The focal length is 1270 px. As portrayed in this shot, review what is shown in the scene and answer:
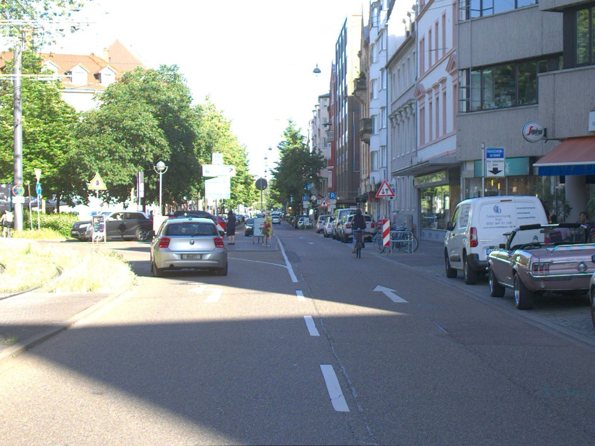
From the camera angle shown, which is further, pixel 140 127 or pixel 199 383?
pixel 140 127

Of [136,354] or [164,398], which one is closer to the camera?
[164,398]

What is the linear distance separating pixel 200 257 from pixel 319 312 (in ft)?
34.7

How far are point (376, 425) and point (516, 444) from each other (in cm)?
111

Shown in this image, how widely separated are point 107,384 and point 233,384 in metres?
1.11

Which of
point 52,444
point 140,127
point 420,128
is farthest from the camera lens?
point 420,128

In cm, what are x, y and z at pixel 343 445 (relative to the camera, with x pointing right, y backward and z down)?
(31, -847, 147)

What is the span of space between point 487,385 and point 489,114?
43.0m

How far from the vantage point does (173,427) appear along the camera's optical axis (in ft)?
29.9

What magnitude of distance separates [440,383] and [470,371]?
1.11 meters

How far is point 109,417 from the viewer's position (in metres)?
9.38

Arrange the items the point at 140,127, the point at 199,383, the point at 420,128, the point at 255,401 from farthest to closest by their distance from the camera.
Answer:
the point at 420,128 > the point at 140,127 > the point at 199,383 > the point at 255,401

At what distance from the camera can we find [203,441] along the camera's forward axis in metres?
8.52

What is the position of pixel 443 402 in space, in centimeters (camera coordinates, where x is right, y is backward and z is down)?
(121, -1055, 147)

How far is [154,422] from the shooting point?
359 inches

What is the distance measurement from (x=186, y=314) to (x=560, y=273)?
576 centimetres

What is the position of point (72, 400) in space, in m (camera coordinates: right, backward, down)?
(-1.80, -10.19, 1.41)

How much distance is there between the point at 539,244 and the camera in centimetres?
2210

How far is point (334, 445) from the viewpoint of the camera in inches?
333

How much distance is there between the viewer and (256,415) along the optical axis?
9516 millimetres

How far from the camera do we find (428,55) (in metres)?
75.6

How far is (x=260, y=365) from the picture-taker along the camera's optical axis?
12569 mm

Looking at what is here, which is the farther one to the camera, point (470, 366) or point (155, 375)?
point (470, 366)
